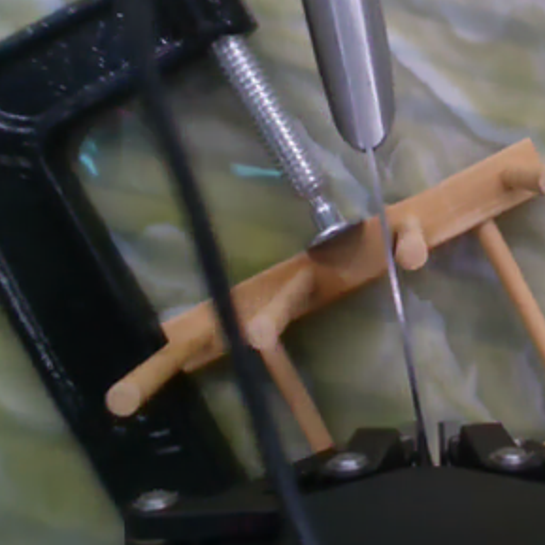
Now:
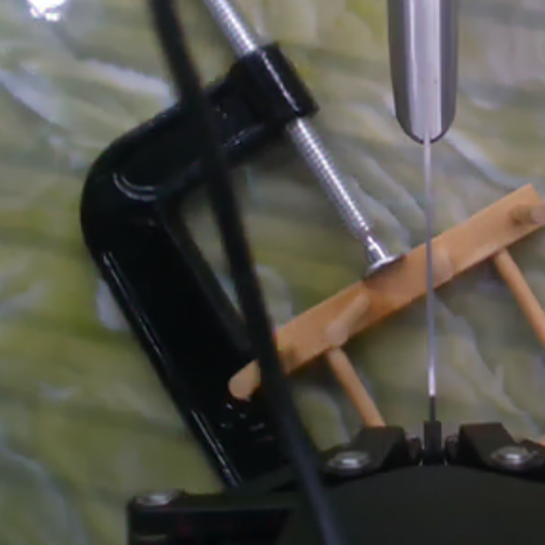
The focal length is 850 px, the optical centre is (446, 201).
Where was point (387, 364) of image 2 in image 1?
[330, 359]
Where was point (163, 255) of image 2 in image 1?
[41, 207]
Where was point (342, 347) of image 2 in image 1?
[278, 335]
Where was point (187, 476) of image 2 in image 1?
[69, 491]
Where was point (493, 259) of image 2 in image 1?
[475, 232]
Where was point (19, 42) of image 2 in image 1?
out of view
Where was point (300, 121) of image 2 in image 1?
[232, 40]
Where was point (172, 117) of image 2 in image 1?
[59, 25]
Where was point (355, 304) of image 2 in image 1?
[297, 281]
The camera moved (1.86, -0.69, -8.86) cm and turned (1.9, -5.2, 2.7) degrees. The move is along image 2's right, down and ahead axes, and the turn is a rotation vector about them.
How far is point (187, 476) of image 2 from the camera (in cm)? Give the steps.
In image 1: (69, 491)
Lens distortion: small
With the camera's turn undone = (69, 491) rotated by (-1.9, 5.2, -2.7) degrees = (168, 528)
Disparity in y = 528 − 476 = 52 px
Pixels from centre = 528 − 201 = 327 px
Depth = (focal length × move down − pixels from centre × move ahead) ÷ disparity = (850 × (-0.69) − 327 × (-8.86)) ÷ 52 = (-586.5 − (-2897.22)) ÷ 52 = 2310.72 ÷ 52 = 44.4 cm
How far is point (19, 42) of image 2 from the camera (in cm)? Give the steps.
In image 1: out of view, so can't triangulate
Depth by eye ≈ 44.0 cm
